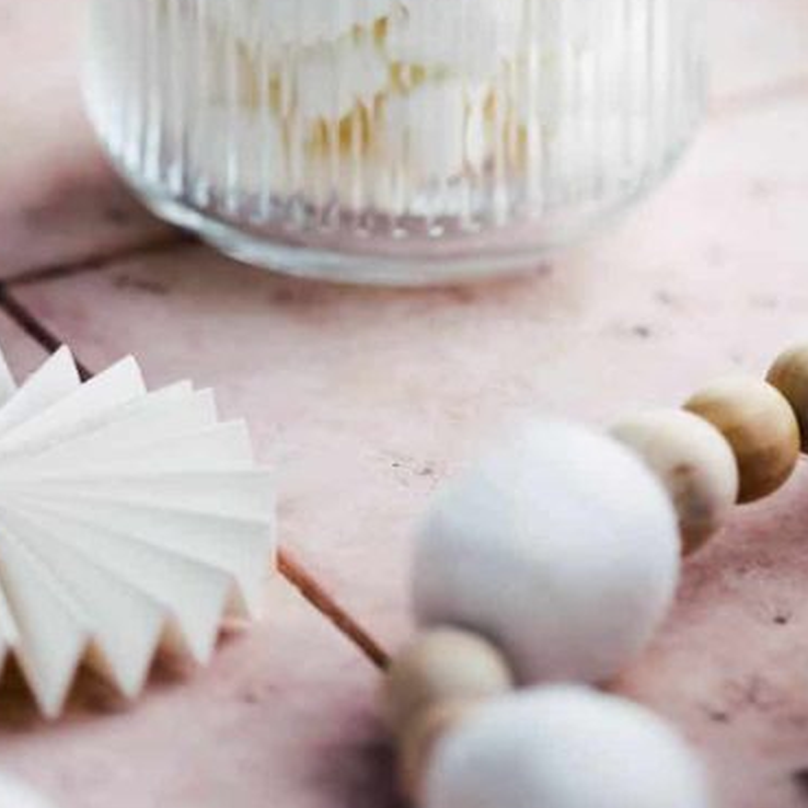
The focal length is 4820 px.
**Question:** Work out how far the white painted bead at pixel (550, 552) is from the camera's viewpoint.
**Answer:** 55.5 centimetres.

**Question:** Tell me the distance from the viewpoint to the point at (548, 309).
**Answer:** 64.6 centimetres.

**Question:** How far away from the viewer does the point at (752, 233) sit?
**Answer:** 66.5 centimetres.

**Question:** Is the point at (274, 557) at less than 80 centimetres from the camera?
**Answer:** Yes.

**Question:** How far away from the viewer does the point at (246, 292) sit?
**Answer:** 64.9 centimetres.

